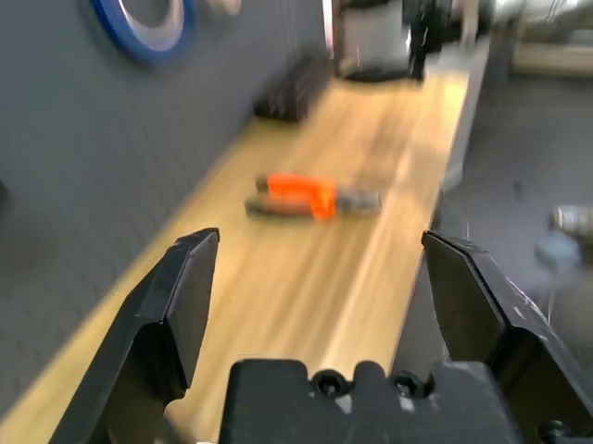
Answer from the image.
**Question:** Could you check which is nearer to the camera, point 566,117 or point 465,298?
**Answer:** point 465,298

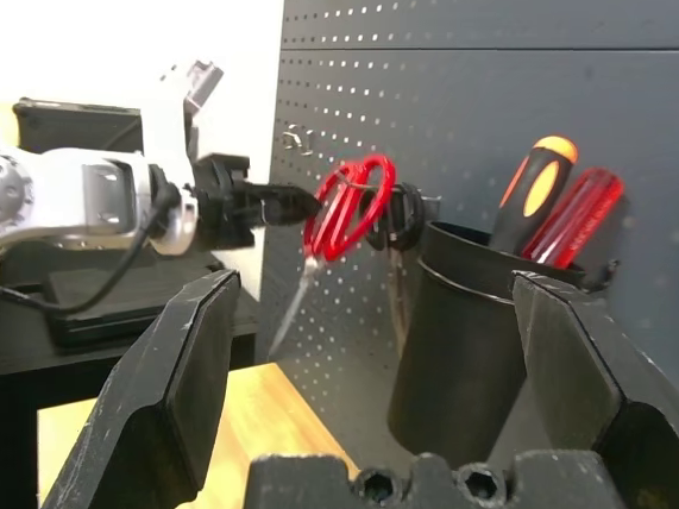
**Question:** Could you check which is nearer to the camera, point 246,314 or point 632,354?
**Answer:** point 632,354

